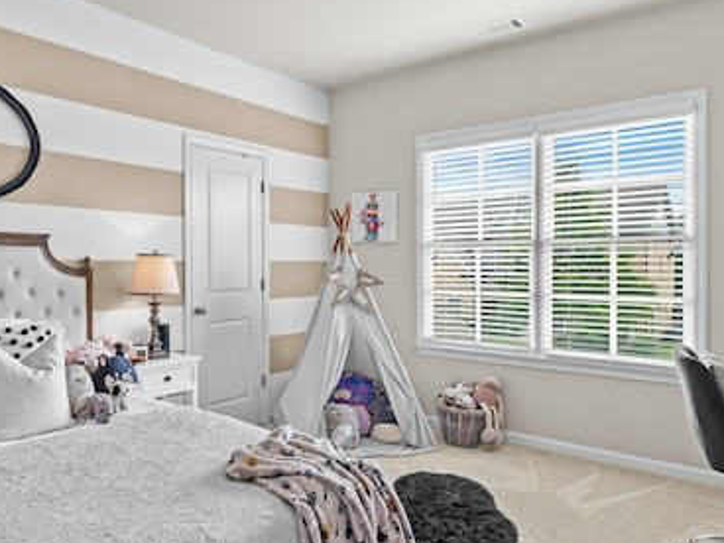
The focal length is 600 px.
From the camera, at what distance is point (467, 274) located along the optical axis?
4762mm

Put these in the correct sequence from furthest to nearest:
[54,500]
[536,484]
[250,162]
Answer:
[250,162] → [536,484] → [54,500]

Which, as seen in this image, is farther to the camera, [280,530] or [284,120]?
[284,120]

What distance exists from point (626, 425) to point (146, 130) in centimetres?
362

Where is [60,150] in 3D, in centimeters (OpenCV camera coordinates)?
(-174, -70, 320)

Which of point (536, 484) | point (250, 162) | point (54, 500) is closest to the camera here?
point (54, 500)

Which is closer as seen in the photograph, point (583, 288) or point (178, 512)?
point (178, 512)

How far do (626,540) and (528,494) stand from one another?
0.59 meters

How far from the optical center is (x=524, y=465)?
4089 millimetres

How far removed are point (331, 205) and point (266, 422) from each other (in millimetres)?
1978

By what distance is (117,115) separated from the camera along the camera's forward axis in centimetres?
353

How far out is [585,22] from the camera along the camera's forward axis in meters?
4.15

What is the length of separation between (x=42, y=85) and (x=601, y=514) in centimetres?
380

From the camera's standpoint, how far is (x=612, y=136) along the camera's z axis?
4.20 m

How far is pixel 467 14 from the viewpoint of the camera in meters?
3.89

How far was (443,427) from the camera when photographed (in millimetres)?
4528

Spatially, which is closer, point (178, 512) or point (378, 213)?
point (178, 512)

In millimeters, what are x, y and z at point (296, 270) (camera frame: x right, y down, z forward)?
(-581, -9, 5067)

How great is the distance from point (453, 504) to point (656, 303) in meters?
1.87

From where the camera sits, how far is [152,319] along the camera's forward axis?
11.8ft

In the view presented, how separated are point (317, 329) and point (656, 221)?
2310 mm

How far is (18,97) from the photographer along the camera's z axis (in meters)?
2.98

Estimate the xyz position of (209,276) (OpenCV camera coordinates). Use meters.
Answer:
(-1.12, 0.04, 4.22)
